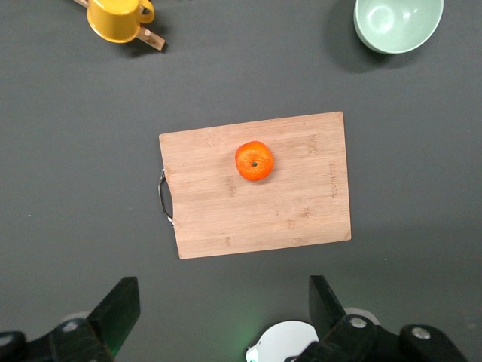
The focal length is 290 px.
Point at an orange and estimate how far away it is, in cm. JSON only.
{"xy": [254, 161], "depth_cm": 47.6}
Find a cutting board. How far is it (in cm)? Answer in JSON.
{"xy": [224, 214], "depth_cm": 54.8}
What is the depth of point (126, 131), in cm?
53.8
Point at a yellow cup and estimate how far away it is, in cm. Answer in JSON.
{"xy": [116, 19], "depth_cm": 41.2}
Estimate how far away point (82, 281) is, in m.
0.584
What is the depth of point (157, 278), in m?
0.582
